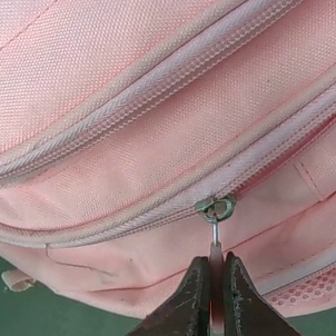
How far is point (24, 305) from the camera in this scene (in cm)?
29.3

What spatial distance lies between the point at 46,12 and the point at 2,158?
0.044 metres

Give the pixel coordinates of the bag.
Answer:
(210, 70)

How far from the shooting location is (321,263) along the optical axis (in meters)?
0.168

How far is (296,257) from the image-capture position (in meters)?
0.169

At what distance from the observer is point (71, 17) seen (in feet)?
0.419

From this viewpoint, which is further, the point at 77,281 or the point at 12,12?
the point at 77,281

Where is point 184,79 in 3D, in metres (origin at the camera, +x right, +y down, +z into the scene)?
(0.005, -0.025, 0.126)

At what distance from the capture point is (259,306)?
0.096 meters

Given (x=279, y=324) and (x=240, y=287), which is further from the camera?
(x=240, y=287)

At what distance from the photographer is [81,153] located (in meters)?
0.142

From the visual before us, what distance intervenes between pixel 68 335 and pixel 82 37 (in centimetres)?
21.3

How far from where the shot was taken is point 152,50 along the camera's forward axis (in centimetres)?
12.1

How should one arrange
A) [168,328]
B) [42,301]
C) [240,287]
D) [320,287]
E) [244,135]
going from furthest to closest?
[42,301] > [320,287] > [244,135] > [240,287] > [168,328]

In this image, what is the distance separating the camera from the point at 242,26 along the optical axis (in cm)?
11.9

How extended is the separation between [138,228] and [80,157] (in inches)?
1.13

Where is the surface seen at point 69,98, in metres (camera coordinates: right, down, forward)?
(-0.027, -0.019, 0.130)
